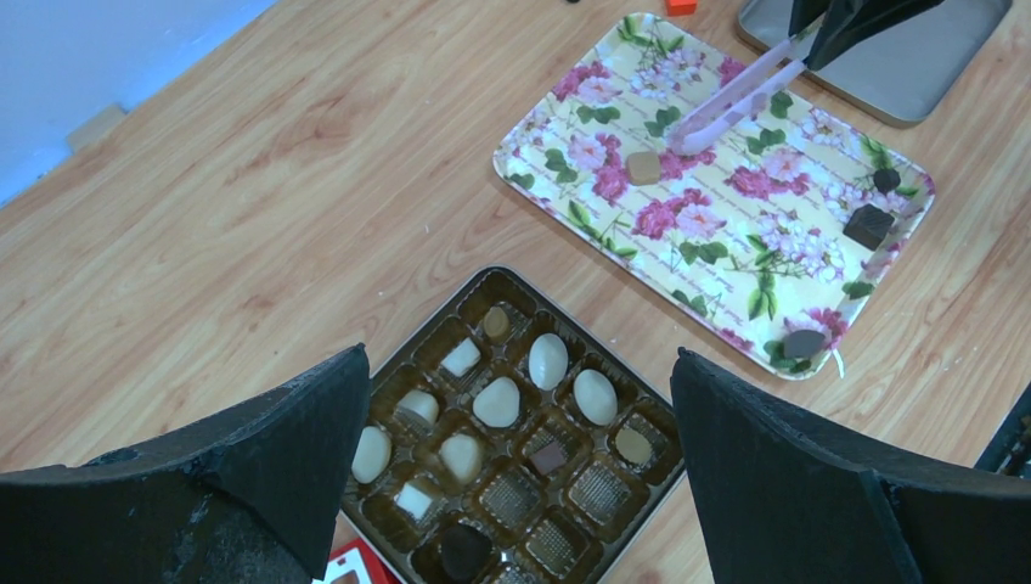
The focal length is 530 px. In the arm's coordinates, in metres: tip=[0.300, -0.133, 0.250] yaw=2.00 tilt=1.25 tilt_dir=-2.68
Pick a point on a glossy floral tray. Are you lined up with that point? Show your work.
Glossy floral tray: at (544, 132)
Going straight down, the gripper lands at: (548, 438)
Gap right in the picture ≈ -0.001 m
Gap up in the picture ≈ 0.255 m
Picture right, in the arm's axes = (cos(yaw), sin(yaw)) = (cos(2.00), sin(2.00)) = (-0.416, 0.909)
Picture up, in the arm's axes = (-sin(yaw), cos(yaw)) = (-0.909, -0.416)
Move = gap right × picture right + gap up × picture up = -0.001 × (-0.416, 0.909) + 0.255 × (-0.909, -0.416) = (-0.231, -0.107) m
New position = tip + move = (0.300, -0.133) + (-0.231, -0.107) = (0.069, -0.240) m
Length of the move = √((-0.231)² + (-0.107)²) = 0.255 m
Lined up (within 0.02 m)? 0.255 ≥ 0.02, so no
